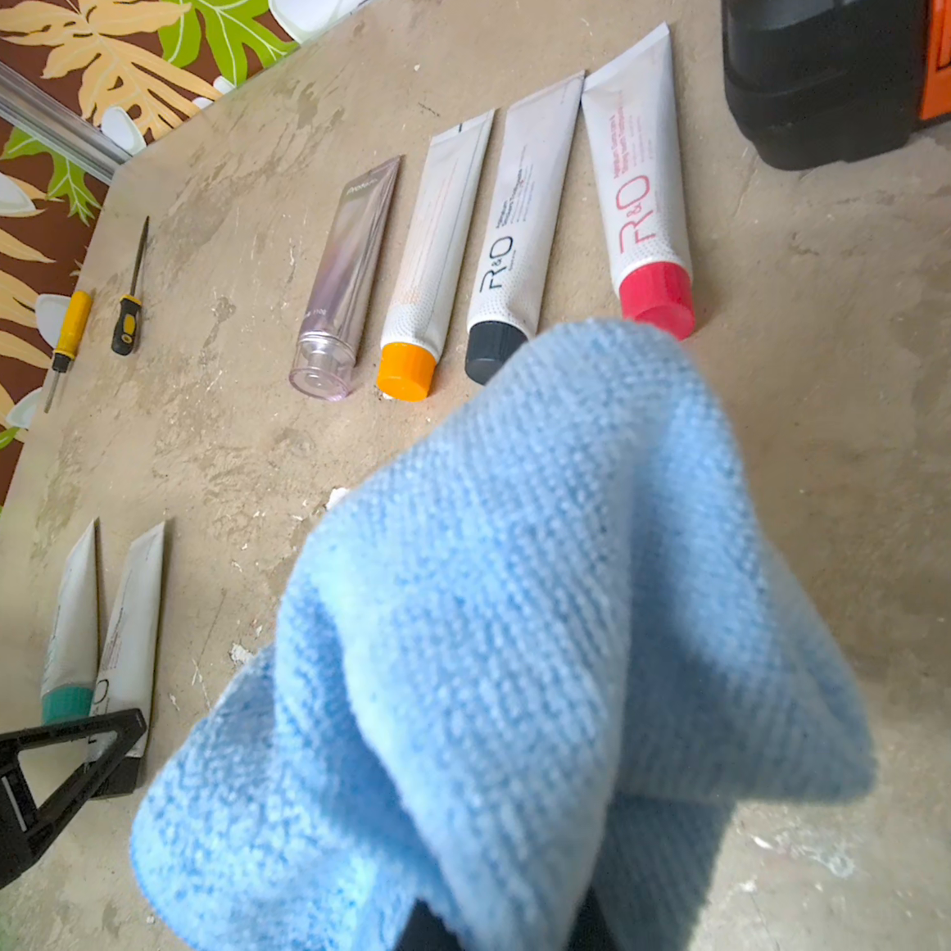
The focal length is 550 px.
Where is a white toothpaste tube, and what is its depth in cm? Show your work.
Location: (630, 96)
Edges: (597, 187), (680, 180)
Size in pixels = sqrt((680 - 597)**2 + (187 - 180)**2) = 83 px
Physical size ~ 3.6 cm
Depth = focal length * physical size / size in pixels = 550 * 3.6 / 83 = 23.9 cm
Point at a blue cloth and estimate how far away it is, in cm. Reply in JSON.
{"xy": [554, 666], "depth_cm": 6.5}
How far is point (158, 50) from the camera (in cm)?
58.7
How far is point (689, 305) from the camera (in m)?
0.211
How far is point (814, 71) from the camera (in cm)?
17.1
